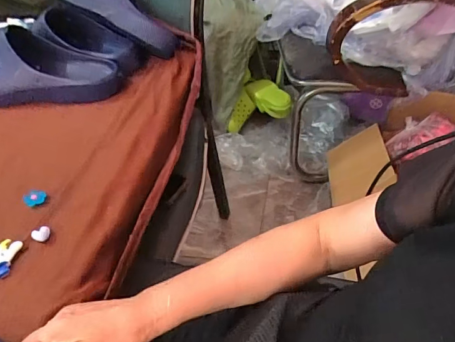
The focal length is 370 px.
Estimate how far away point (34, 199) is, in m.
0.465
